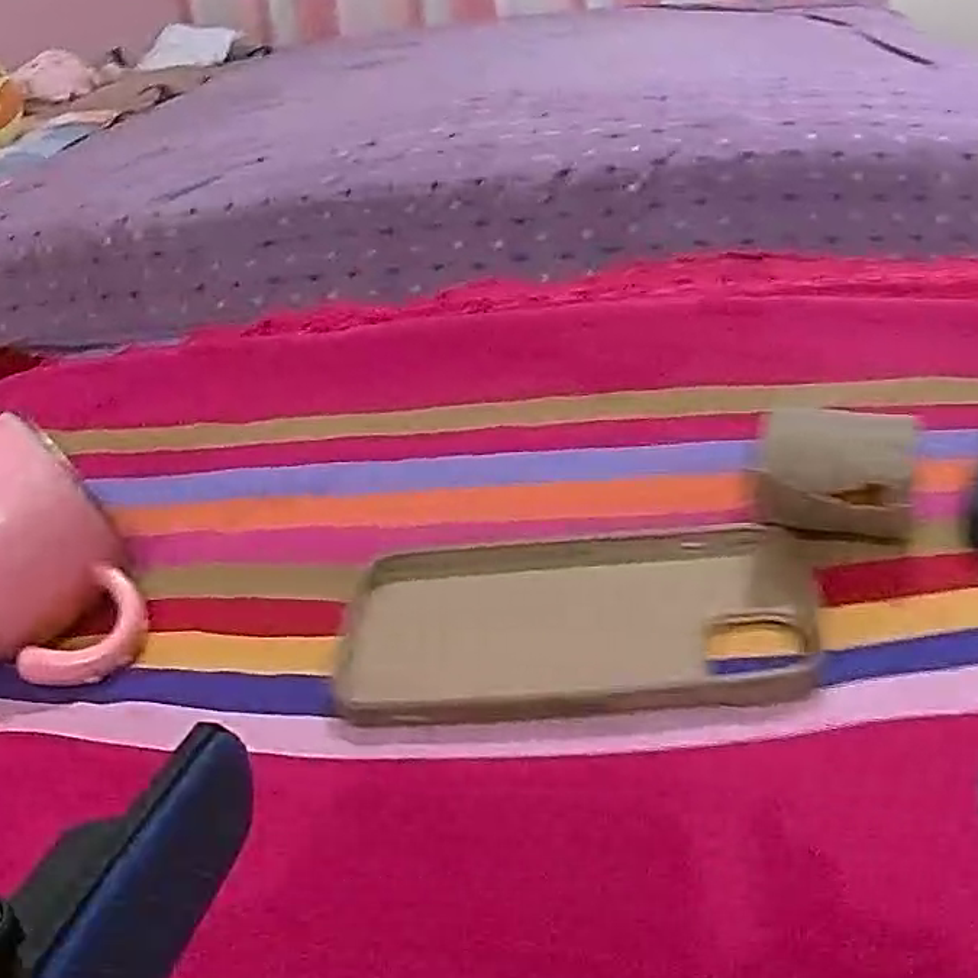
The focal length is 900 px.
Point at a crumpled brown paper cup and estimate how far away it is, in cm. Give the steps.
Position in the image: (838, 474)
Edges: (754, 467), (912, 480)
Apparent span = √((912 - 754)² + (480 - 467)²) = 159 px
True span ≈ 5.3 cm
Depth = focal length × true span / apparent span = 900 × 5.3 / 159 = 30.0 cm
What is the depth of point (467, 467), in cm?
34.7
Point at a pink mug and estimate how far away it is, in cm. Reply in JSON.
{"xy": [12, 546], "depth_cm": 24.9}
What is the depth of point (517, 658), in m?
0.269
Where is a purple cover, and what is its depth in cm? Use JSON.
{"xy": [541, 141], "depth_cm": 96.8}
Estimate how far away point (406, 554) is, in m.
0.306
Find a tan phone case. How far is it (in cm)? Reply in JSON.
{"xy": [577, 626], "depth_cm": 27.8}
